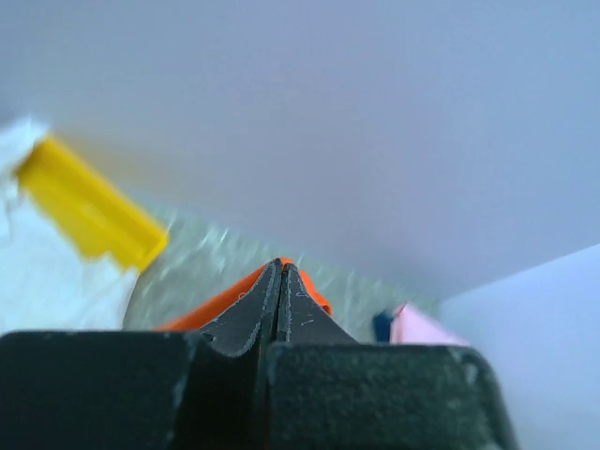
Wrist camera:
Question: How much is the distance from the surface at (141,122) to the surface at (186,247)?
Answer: Around 22.0 cm, point to point.

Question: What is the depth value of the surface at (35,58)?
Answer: Estimated at 41.5 cm.

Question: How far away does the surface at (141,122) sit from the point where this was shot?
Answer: Somewhere near 49.4 cm.

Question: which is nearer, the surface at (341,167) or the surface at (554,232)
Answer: Pretty sure it's the surface at (341,167).

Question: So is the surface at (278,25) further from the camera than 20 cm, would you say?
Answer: Yes

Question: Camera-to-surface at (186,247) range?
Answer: It's roughly 62.4 cm from the lens.

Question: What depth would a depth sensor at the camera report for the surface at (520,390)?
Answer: Around 82.3 cm.

